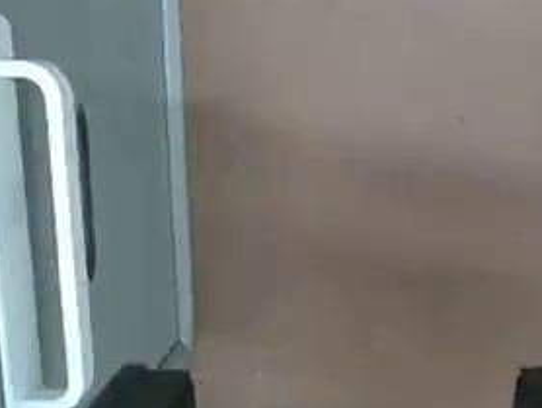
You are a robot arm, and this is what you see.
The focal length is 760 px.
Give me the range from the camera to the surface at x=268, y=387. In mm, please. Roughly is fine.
652 mm

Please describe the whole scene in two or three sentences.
A plain brownish surface fills the right and centre of the view, with soft shadows across it. On the left is a gray panel-like object with a pale edge and a white, rounded, handle-shaped loop. Dark gripper tips are visible along the bottom of the image.

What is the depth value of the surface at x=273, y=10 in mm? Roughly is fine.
572 mm

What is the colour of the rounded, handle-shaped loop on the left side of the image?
White

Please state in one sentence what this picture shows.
The picture shows a close view of a gray panel-like object with a white handle-shaped loop on the left, beside a plain brownish surface.

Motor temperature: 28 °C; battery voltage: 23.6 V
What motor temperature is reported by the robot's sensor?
28 °C

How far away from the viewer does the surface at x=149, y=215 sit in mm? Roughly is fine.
561 mm

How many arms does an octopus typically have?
An octopus typically has eight arms.

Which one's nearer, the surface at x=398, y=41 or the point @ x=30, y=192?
the point @ x=30, y=192

